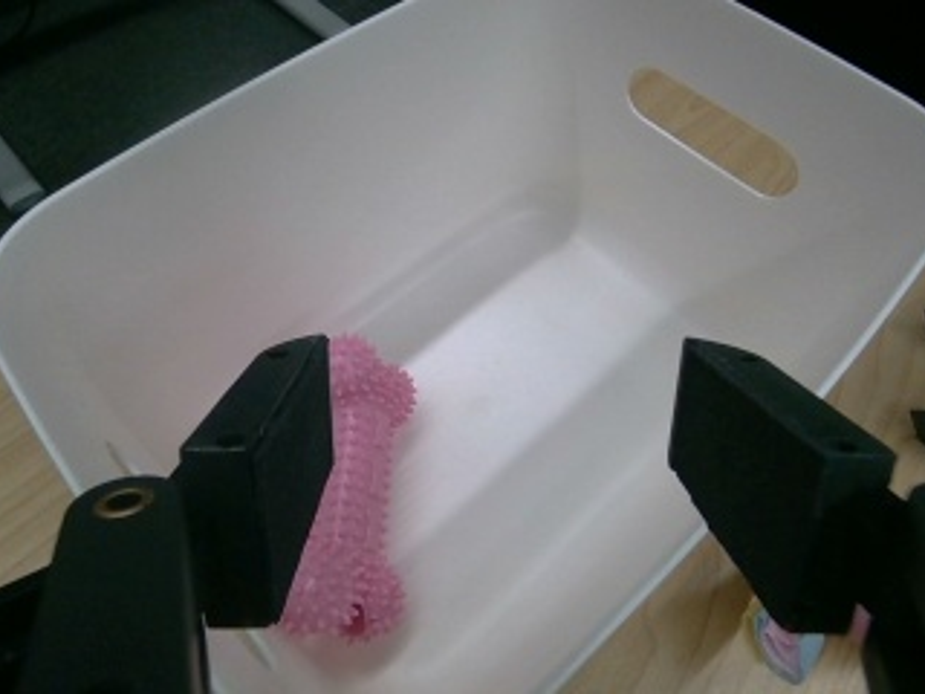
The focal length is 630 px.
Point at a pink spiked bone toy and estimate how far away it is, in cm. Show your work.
Pixel: (354, 490)
Edges: (338, 637), (385, 361)
Size in the image = sqrt((385 - 338)^2 + (637 - 361)^2) = 280 px
Physical size ≈ 10.8 cm
Depth = focal length * physical size / size in the image = 630 * 10.8 / 280 = 24.3 cm
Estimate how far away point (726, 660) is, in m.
0.256
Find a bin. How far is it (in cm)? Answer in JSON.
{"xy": [189, 218], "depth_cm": 21.2}
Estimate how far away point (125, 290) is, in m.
0.209
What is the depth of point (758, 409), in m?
0.079
